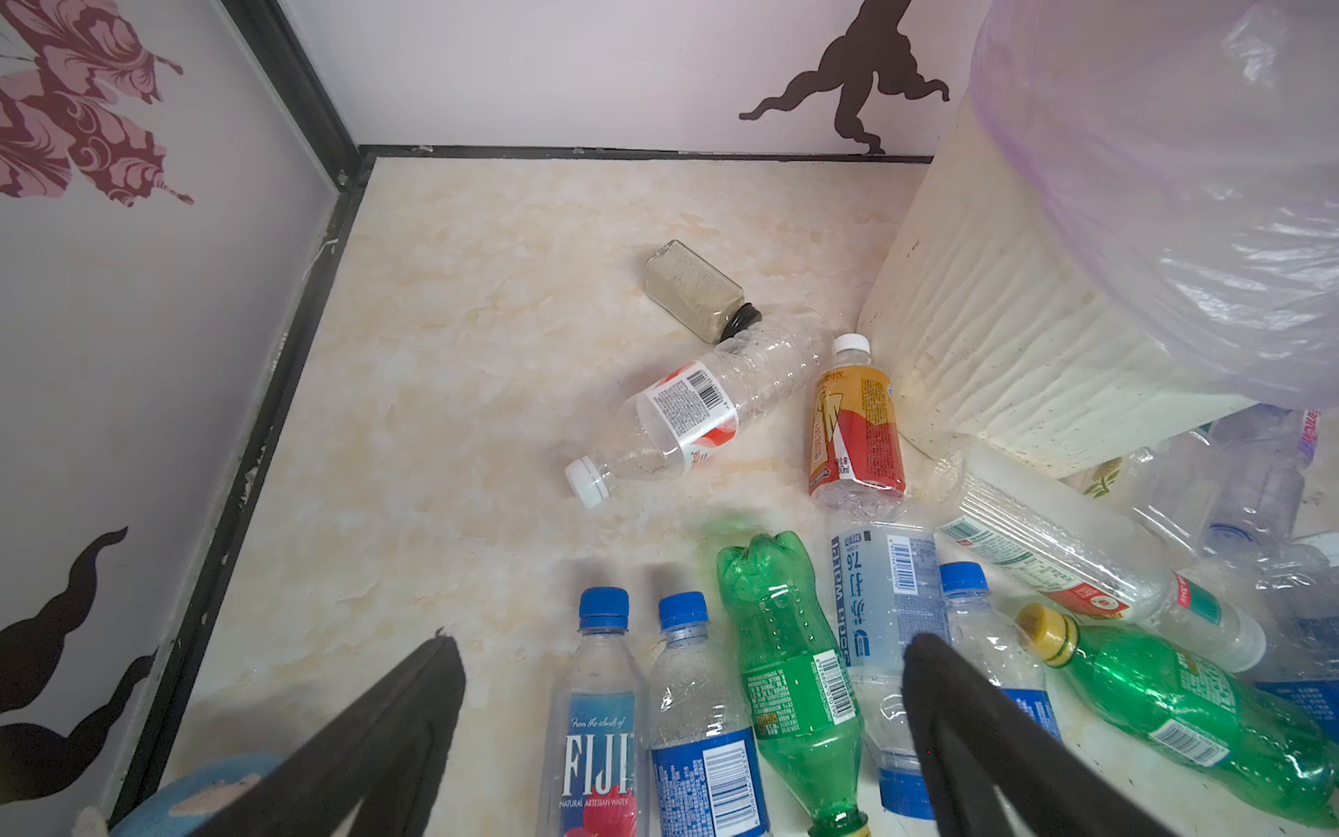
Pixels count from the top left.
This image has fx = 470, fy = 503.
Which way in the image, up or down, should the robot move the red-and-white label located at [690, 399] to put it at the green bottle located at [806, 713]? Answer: down
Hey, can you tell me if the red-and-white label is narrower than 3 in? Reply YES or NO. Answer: YES
